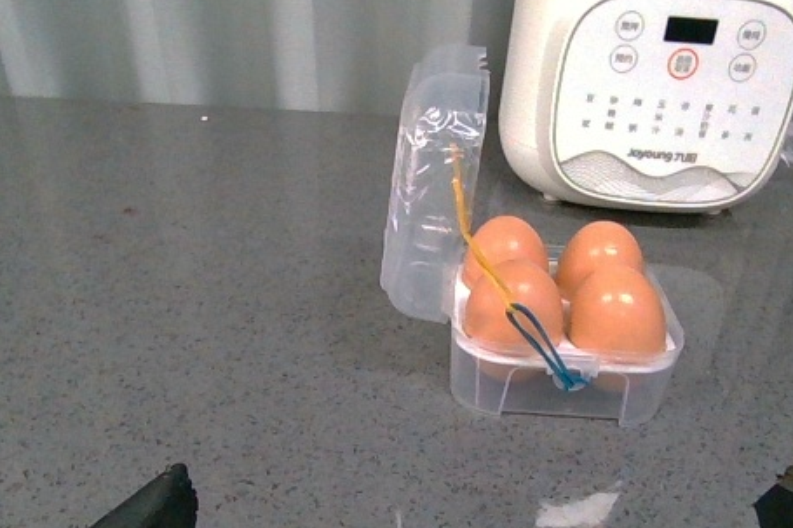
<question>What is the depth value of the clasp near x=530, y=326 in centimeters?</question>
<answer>about 27.9 cm</answer>
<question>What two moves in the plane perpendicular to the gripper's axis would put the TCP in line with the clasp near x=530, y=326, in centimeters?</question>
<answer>3.7 cm right, then 6.4 cm down</answer>
